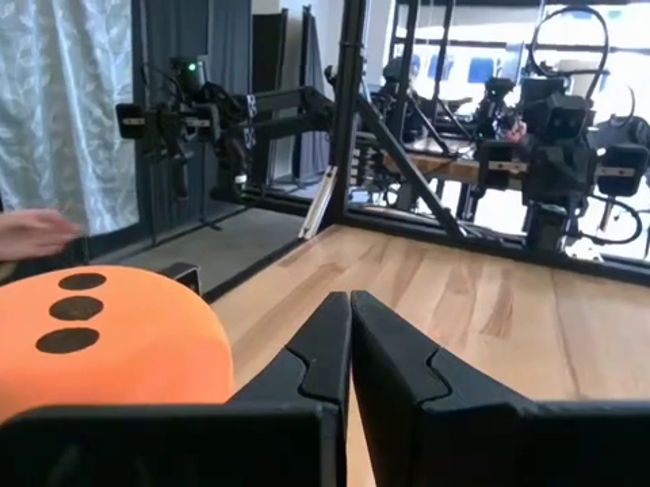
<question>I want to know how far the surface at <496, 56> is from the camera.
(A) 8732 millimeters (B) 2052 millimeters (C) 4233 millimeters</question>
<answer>C</answer>
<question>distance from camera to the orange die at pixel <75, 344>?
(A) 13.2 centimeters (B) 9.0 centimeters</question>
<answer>A</answer>
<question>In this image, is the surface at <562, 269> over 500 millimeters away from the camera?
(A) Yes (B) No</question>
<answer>A</answer>
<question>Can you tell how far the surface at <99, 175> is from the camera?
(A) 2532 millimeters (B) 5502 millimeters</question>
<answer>A</answer>
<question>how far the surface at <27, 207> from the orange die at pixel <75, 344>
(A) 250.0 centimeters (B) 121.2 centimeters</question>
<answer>A</answer>
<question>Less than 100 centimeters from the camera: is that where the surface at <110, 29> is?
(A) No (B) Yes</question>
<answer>A</answer>
